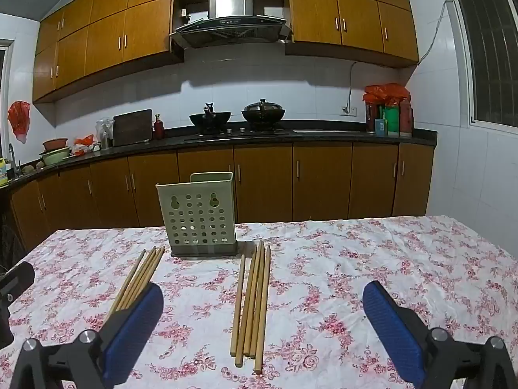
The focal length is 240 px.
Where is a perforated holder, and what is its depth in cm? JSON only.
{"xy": [199, 216], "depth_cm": 41.4}
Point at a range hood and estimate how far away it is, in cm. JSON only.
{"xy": [231, 22], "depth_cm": 127.7}
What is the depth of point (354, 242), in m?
0.485
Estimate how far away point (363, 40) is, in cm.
139.7
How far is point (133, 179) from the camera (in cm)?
153.4
